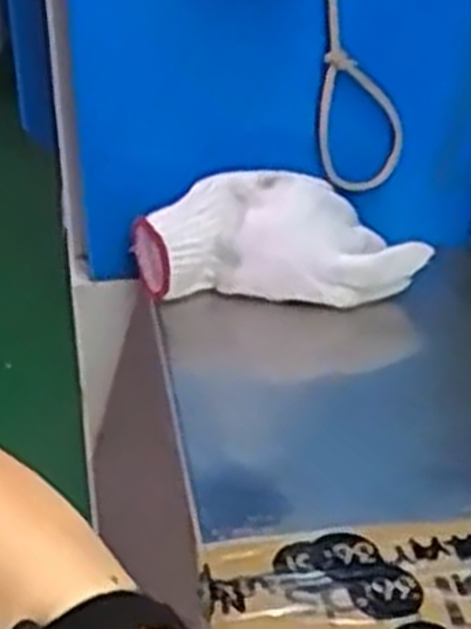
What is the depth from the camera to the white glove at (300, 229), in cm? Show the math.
Opposite edges: (131, 237), (434, 250)
Physical size parallel to the image plane ≈ 20.3 cm
Apparent size = sqrt((434 - 131)^2 + (250 - 237)^2) = 303 px
Focal length ≈ 1070 px
Depth = focal length * physical size / apparent size = 1070 * 20.3 / 303 = 71.7 cm
